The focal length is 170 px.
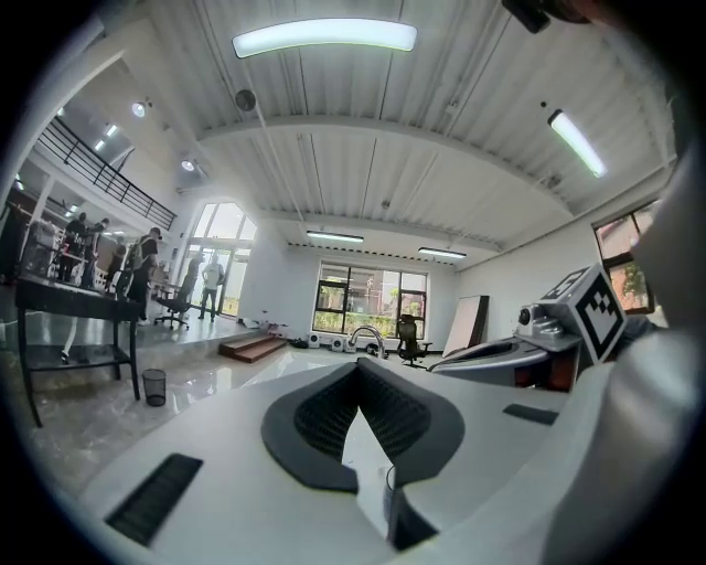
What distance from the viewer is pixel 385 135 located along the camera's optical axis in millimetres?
1246

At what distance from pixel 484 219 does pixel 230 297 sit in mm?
6749

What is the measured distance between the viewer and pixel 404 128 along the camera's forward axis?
1.220m

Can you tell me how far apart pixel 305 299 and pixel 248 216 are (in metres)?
2.561

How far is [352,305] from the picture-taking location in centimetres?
483.3

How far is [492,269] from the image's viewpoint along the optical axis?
11.598ft

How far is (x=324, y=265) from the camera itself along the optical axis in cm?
491.9

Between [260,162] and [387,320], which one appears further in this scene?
[387,320]

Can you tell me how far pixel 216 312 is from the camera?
434.9 centimetres

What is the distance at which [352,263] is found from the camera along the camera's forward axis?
4876mm

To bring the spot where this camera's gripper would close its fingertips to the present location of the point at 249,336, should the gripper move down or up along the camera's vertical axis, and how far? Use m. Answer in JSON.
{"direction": "down", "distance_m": 1.196}

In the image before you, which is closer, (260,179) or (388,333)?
(260,179)

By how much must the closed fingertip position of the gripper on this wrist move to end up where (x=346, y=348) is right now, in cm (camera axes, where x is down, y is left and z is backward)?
(167.6, 21.0, -399.0)

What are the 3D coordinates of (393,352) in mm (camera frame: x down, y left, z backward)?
(1902, -1017, -4158)

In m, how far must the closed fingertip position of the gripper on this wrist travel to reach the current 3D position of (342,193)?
2.732

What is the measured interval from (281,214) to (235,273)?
3.080 meters

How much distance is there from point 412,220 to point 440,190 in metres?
0.886

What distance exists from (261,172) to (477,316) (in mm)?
5144

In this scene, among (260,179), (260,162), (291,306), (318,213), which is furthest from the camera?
(291,306)

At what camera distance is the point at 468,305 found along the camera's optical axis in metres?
3.927

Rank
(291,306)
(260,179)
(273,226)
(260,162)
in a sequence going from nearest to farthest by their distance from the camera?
(260,162) → (260,179) → (273,226) → (291,306)

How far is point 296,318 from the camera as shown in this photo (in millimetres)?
4401

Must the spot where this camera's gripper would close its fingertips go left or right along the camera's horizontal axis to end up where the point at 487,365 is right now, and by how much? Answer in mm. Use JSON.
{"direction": "right", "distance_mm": 96}

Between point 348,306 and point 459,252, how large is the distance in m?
3.352

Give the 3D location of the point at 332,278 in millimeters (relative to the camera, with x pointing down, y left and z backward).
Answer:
(-66, 654, -4873)

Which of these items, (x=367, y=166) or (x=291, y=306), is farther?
(x=291, y=306)

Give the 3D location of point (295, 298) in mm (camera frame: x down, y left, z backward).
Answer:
(494, 1668, -4496)
